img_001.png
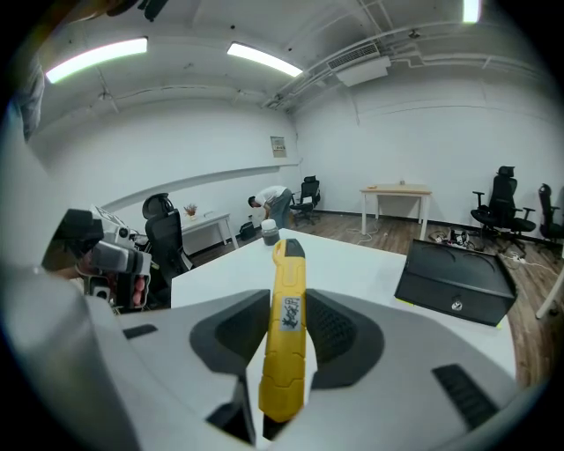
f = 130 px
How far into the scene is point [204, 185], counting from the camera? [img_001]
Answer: 2.26 m.
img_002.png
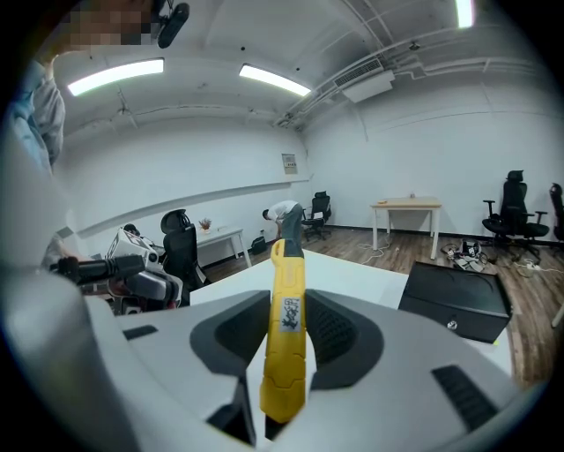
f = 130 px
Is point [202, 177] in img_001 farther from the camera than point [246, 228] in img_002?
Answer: No.
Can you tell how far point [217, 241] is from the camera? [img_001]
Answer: 2.55 m.
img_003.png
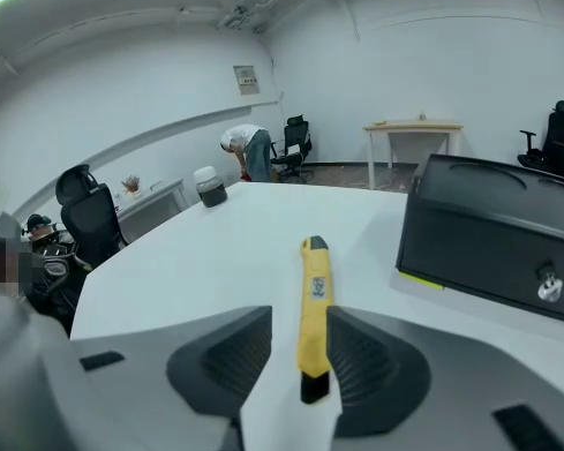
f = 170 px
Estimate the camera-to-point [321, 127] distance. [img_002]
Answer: 2.98 m.
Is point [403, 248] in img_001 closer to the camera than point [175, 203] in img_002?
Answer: Yes.
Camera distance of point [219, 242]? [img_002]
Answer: 2.51 m.
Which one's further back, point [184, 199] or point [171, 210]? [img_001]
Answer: Point [184, 199].
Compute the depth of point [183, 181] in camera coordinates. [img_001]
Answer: 1.99 m.
